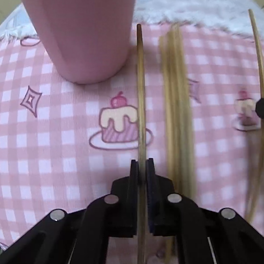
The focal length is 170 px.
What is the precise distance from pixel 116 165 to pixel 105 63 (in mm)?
85

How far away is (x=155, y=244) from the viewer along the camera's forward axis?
13.6 cm

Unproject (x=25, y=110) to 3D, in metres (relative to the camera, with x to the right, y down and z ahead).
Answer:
(-0.104, -0.019, 0.147)

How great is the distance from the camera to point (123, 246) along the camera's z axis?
13.4 cm

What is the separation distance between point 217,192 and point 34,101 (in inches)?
7.85

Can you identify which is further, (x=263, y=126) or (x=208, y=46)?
(x=208, y=46)

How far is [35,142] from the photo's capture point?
0.14 meters

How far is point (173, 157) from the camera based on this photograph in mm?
150

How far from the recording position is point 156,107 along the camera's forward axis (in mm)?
158

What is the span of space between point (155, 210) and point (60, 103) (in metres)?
0.12

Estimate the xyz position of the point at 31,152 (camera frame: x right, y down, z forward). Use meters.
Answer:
(-0.092, 0.020, 0.141)

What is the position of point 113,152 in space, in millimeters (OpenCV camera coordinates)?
(-16, 18, 148)

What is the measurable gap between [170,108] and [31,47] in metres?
0.17

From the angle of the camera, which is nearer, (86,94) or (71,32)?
(71,32)

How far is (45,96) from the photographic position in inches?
5.94

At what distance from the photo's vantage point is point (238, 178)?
0.501 ft

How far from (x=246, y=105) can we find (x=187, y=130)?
87 millimetres

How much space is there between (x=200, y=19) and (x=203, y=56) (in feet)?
0.20

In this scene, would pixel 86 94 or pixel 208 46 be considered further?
pixel 208 46

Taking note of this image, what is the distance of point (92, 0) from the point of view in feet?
0.22

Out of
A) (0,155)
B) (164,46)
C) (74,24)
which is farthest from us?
(164,46)

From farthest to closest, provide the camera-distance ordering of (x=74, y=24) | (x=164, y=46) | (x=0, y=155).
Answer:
(x=164, y=46), (x=0, y=155), (x=74, y=24)

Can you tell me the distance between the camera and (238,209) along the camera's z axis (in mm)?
147
